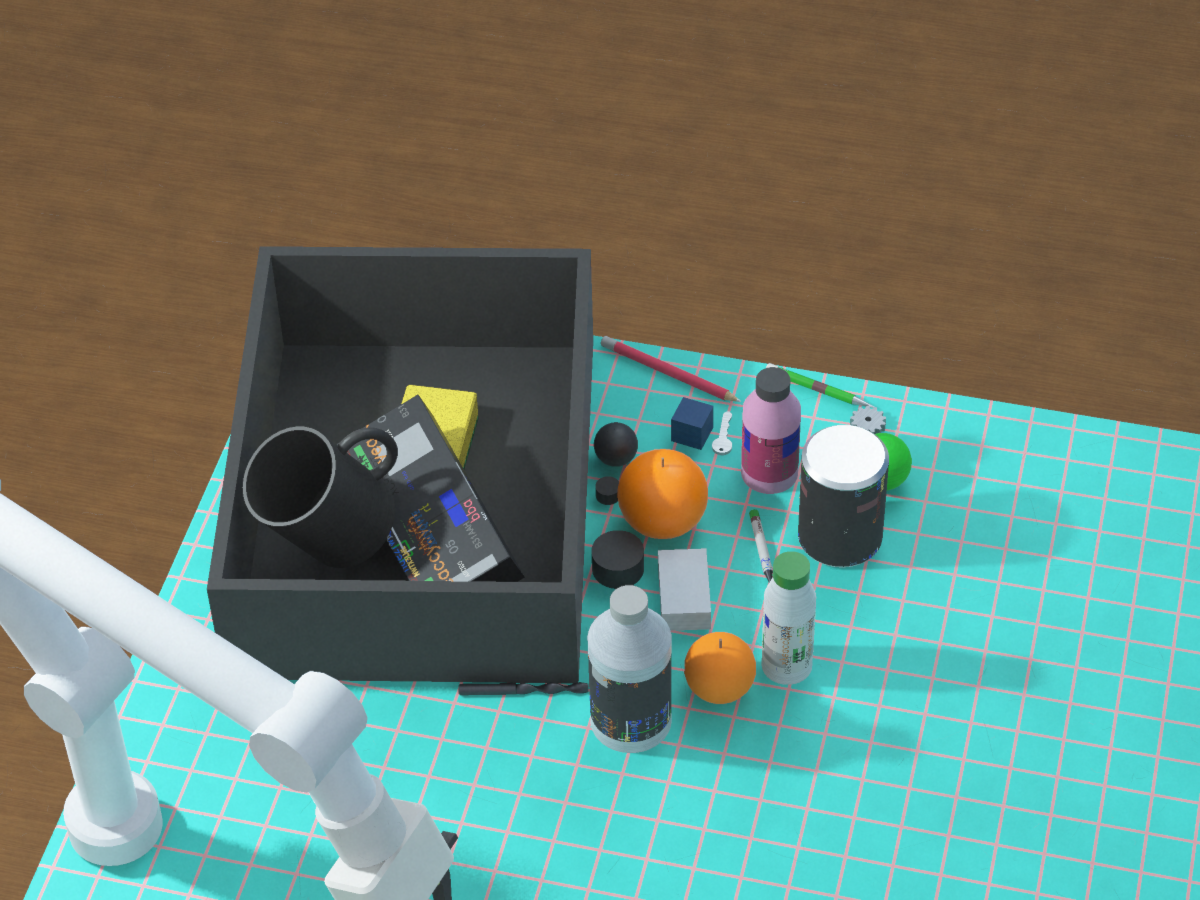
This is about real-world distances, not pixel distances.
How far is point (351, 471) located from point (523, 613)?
0.191m

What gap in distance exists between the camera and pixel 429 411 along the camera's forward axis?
8.343 feet

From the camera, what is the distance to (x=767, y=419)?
2508 millimetres

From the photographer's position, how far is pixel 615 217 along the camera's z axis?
3763mm

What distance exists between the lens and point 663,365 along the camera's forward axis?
8.752ft

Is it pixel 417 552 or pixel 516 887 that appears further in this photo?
pixel 417 552

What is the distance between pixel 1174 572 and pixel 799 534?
325 millimetres

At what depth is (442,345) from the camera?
8.851 feet

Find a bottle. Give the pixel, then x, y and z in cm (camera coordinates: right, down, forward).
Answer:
(789, 620), at (15.5, 13.9, 236.8)

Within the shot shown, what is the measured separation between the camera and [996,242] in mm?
3719

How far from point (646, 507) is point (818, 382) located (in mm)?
250

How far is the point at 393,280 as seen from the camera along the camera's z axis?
2636 millimetres

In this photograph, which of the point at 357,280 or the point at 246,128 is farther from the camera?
the point at 246,128

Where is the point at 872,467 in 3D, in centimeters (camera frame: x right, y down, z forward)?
(23.0, 1.5, 244.6)

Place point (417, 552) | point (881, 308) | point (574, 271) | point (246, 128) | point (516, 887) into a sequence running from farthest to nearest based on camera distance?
point (246, 128)
point (881, 308)
point (574, 271)
point (417, 552)
point (516, 887)

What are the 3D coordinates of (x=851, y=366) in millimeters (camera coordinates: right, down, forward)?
(310, -103, 3578)

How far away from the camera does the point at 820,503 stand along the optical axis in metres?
2.458

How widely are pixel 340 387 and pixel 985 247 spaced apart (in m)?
1.294
